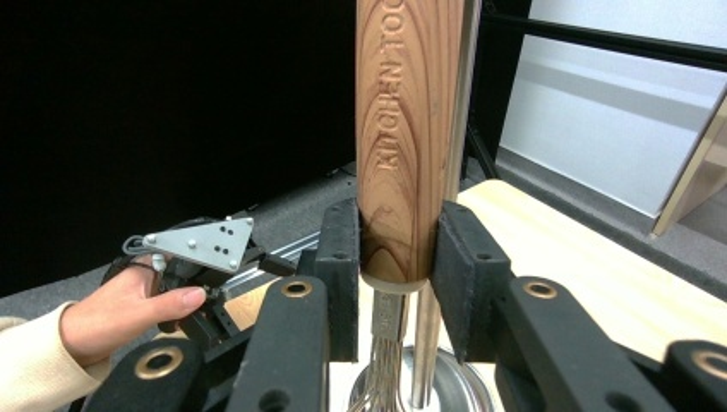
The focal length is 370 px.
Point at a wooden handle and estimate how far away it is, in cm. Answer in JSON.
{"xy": [407, 30], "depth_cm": 7.9}
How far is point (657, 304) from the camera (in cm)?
43.5
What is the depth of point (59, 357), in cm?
28.8
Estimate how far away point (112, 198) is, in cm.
117.4
